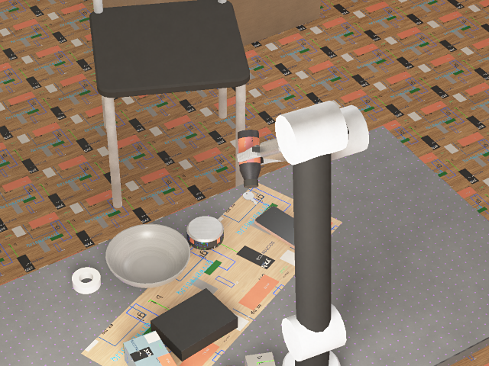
Q1. distance from camera to the can @ (205, 232)?
A1. It's 2.85 m away.

Q2. Guess how far the bowl @ (147, 255) is from the lens.
A2. 2.84 m from the camera.

Q3. Could you tell me how far apart the can @ (205, 232) and the bottle @ (252, 164) really are?
A3. approx 0.37 m

Q4. Of the bottle @ (252, 164) and the spot at pixel (261, 126), which sits deeper in the scene?
A4. the spot at pixel (261, 126)

